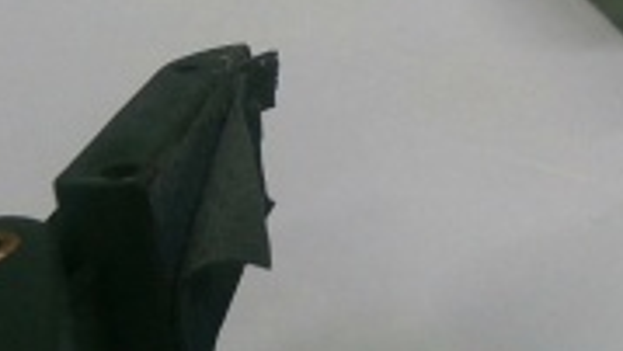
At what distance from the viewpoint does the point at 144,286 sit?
81 millimetres

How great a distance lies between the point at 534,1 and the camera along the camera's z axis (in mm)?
246

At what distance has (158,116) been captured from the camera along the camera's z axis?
0.299ft

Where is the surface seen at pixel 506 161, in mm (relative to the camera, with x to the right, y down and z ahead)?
(53, -4, 200)

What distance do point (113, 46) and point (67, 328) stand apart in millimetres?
170

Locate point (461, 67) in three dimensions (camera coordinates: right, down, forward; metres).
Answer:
(0.046, -0.033, 0.225)

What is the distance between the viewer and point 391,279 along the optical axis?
178 millimetres

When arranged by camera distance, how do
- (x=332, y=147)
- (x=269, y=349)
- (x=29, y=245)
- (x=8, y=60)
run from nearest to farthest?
(x=29, y=245) < (x=269, y=349) < (x=332, y=147) < (x=8, y=60)

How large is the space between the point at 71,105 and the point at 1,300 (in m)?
0.150

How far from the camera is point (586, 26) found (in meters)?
0.238

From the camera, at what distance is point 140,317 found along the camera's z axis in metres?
0.083

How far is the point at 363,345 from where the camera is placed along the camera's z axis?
167 millimetres

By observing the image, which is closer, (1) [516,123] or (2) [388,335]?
(2) [388,335]

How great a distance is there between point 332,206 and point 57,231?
115 millimetres

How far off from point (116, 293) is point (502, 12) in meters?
0.192

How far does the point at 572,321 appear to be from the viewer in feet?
0.557

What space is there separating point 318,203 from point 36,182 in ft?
0.223

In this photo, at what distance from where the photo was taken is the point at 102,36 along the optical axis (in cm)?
23.1

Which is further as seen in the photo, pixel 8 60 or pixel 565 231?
pixel 8 60

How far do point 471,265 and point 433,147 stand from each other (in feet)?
0.127

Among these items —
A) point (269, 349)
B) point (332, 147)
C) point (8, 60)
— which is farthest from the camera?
point (8, 60)

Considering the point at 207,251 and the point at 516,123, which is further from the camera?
the point at 516,123

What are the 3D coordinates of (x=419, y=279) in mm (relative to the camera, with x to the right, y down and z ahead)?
(26, 25, 178)
